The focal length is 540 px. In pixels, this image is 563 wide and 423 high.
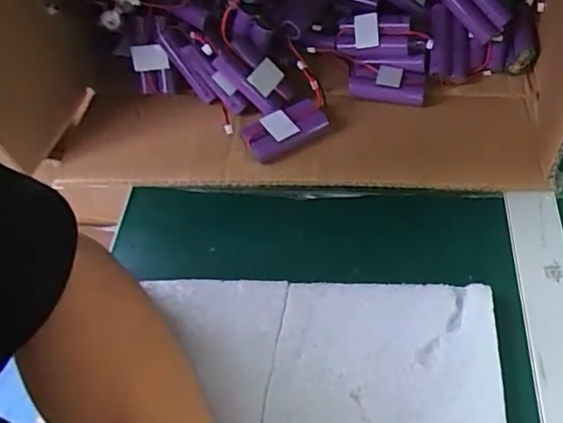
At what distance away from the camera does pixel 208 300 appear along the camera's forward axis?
1.256 feet

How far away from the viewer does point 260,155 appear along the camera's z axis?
1.457 feet

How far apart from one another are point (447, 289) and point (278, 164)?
6.73 inches

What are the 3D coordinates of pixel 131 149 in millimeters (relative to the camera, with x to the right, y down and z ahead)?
(-121, -53, 484)

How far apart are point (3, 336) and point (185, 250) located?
121 millimetres

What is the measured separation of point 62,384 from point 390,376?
18.1 centimetres

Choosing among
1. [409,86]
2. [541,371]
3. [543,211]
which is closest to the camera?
[541,371]

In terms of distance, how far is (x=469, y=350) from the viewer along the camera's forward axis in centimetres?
33.1

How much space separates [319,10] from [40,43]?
23.1 cm

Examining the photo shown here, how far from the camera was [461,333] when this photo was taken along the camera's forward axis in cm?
33.9

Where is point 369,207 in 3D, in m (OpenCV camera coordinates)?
(0.070, -0.003, 0.417)

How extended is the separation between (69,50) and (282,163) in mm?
220

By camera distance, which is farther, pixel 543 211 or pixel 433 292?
pixel 543 211

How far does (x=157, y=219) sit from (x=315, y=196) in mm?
124

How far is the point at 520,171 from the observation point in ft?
1.35

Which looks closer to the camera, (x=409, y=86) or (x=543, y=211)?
(x=543, y=211)

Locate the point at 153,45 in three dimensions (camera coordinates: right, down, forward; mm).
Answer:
(-105, -141, 489)

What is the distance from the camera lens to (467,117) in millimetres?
453

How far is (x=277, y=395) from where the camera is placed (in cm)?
33.6

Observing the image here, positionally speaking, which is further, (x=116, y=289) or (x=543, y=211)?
(x=543, y=211)

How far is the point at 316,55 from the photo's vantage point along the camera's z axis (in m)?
0.49

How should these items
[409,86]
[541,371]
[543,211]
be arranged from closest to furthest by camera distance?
[541,371], [543,211], [409,86]

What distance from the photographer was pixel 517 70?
46.9cm
